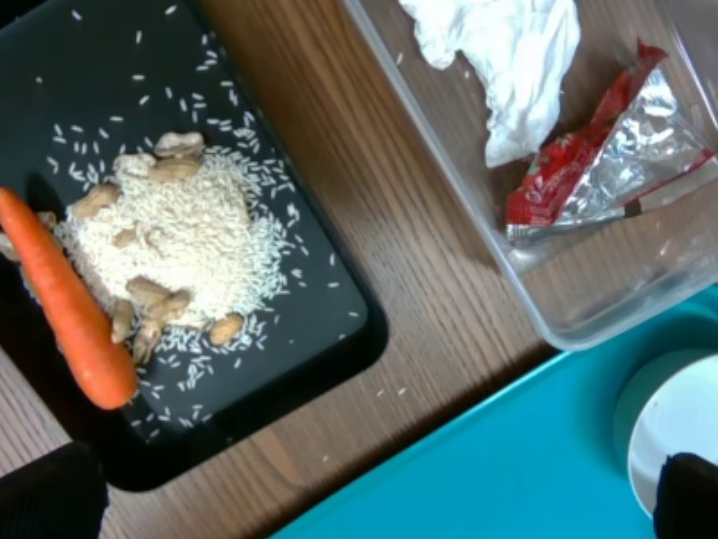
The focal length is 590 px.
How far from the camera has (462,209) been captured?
350 mm

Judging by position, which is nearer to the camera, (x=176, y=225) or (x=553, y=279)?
(x=176, y=225)

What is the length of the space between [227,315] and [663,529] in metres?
0.290

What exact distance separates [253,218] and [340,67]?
99 mm

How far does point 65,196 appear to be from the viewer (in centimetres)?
33.6

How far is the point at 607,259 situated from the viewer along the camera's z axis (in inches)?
14.13

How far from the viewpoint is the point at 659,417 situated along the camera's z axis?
373 mm

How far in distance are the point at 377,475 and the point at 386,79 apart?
243mm

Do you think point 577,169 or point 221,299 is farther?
point 221,299

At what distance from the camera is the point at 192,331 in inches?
13.87

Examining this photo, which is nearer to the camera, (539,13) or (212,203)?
(539,13)

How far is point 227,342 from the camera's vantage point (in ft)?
1.172

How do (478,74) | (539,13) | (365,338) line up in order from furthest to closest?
1. (365,338)
2. (478,74)
3. (539,13)

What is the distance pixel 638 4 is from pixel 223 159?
10.02 inches

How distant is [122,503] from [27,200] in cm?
19.8

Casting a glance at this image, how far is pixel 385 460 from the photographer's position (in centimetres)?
38.0

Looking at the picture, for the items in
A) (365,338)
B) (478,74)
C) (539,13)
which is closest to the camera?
(539,13)

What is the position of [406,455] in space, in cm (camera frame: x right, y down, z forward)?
(3.1, 11.9, 37.1)

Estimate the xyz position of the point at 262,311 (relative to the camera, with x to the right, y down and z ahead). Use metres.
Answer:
(-0.057, 0.025, 0.355)

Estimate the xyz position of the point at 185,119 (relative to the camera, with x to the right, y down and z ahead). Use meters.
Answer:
(-0.097, -0.084, 0.331)

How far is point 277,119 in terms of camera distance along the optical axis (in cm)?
33.7

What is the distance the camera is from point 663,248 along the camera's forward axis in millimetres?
359

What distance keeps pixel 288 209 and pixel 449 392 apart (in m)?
0.154
